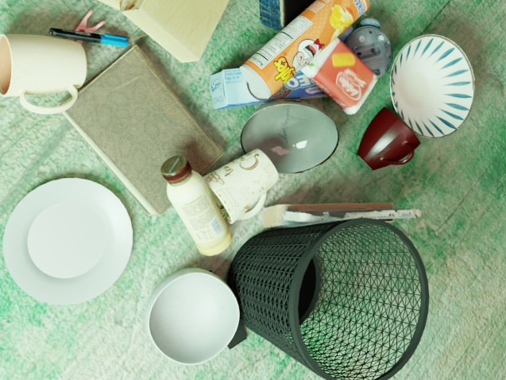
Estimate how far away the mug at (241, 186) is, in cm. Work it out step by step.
Endpoints: (218, 200), (276, 168)
Physical span ≈ 9.9 cm
Span in the image = sqrt((276 - 218)^2 + (200 - 168)^2) = 66 px
Focal length ≈ 730 px
Depth = focal length * physical span / span in the image = 730 * 9.9 / 66 = 109.5 cm
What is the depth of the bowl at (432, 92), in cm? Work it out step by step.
Endpoints: (432, 34), (432, 137)
Physical span ≈ 17.9 cm
Span in the image = 137 - 34 = 103 px
Depth = focal length * physical span / span in the image = 730 * 17.9 / 103 = 126.9 cm
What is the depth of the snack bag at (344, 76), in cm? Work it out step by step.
Endpoints: (317, 53), (365, 100)
Physical span ≈ 10.5 cm
Span in the image = sqrt((365 - 317)^2 + (100 - 53)^2) = 67 px
Depth = focal length * physical span / span in the image = 730 * 10.5 / 67 = 114.4 cm
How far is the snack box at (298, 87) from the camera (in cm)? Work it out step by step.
Endpoints: (211, 101), (319, 89)
Physical span ≈ 17.1 cm
Span in the image = sqrt((319 - 211)^2 + (101 - 89)^2) = 109 px
Depth = focal length * physical span / span in the image = 730 * 17.1 / 109 = 114.5 cm
